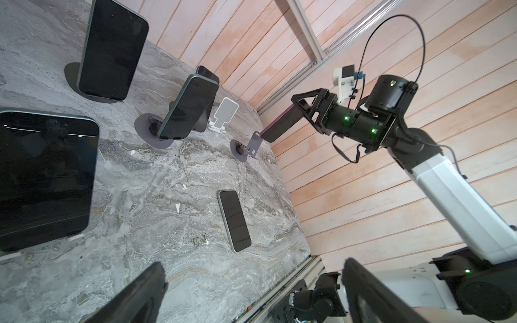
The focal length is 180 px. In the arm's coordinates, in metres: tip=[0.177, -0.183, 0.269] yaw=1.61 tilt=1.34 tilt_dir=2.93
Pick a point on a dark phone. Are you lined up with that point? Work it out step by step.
Dark phone: pixel (196, 95)
Where the gripper would land if lowered straight down: (96, 321)
Error right in the picture ≈ -0.029 m (measured parallel to the ground, though from here the point appears right of the landing spot)
Error up in the picture ≈ 0.297 m
Picture right, in the arm's axes = (cos(yaw), sin(yaw)) = (cos(1.61), sin(1.61)) = (-0.039, 0.999)
Picture up, in the arm's axes = (-sin(yaw), cos(yaw)) = (-0.999, -0.039)
Move = error right × picture right + error up × picture up = -0.029 × (-0.039, 0.999) + 0.297 × (-0.999, -0.039) = (-0.296, -0.041) m
New position = tip + move = (0.177, -0.183) + (-0.296, -0.041) = (-0.119, -0.224) m
Length of the move = √((-0.296)² + (-0.041)²) = 0.299 m
Lined up (within 0.02 m)? 0.299 ≥ 0.02, so no
